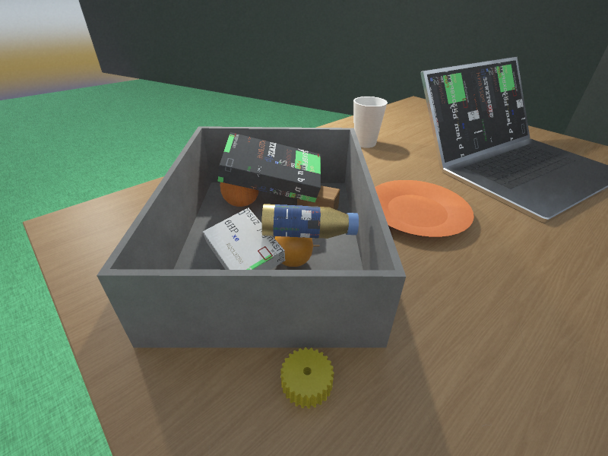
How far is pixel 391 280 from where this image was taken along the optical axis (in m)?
0.329

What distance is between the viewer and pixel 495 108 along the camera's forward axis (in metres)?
0.831

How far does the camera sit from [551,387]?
14.21 inches

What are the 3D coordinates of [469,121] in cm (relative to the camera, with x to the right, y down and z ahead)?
(39.1, -25.1, 78.7)

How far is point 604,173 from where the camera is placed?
2.424 ft

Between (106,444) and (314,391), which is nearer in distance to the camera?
(314,391)

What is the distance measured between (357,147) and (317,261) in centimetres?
20.9

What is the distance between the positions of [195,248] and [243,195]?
12.5 centimetres

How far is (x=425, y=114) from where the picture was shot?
1.083 metres

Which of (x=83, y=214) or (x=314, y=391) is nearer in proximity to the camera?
(x=314, y=391)

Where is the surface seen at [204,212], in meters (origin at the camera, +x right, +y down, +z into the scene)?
(-0.184, -0.029, 0.614)

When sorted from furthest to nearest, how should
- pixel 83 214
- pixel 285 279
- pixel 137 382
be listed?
pixel 83 214 > pixel 137 382 > pixel 285 279

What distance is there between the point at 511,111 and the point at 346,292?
0.804 m

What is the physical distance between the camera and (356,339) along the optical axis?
0.387 meters

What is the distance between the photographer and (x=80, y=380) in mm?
1154

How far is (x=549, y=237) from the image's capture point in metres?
0.572

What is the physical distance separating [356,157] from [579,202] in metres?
0.457

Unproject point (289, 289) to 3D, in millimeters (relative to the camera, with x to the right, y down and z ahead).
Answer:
(-14, 62, 336)

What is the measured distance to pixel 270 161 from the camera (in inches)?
22.41

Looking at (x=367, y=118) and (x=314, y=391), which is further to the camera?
(x=367, y=118)

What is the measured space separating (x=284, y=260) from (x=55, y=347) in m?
1.273

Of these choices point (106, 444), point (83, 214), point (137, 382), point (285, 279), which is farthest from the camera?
point (106, 444)

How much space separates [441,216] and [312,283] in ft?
1.252
